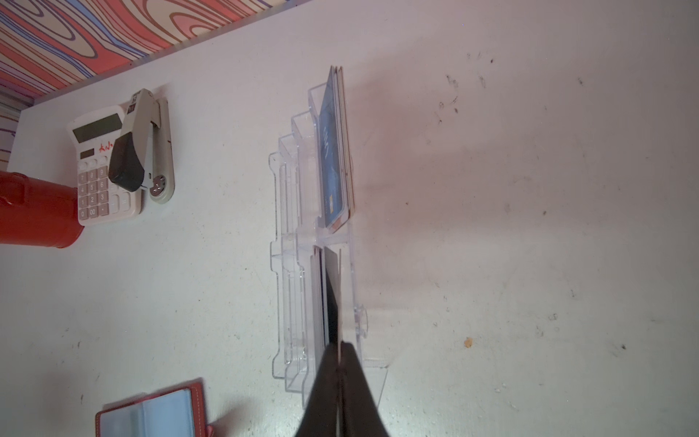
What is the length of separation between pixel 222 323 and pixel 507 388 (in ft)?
0.90

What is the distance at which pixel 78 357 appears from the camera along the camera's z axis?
33.4 cm

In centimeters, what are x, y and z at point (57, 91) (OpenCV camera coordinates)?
(-59.6, -25.2, 51.8)

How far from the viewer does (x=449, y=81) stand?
247mm

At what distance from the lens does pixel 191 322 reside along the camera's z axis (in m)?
0.29

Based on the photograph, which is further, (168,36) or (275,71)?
(168,36)

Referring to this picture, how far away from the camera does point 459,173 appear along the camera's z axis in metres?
0.23

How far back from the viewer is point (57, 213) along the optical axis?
1.160 ft

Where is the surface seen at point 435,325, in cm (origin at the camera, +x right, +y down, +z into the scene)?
(8.4, 8.6, 21.0)

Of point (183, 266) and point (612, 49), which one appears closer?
point (612, 49)

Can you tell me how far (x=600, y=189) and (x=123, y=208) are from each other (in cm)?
52.5

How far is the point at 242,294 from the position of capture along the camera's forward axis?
27.4 cm

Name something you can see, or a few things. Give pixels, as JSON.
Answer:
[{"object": "upright credit card", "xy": [339, 295]}, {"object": "clear stand", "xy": [291, 265]}]

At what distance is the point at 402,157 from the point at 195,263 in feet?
0.88

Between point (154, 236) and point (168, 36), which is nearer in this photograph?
point (154, 236)

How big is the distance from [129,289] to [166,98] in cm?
26.7

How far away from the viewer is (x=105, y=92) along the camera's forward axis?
431 mm

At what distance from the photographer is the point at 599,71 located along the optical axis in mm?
209
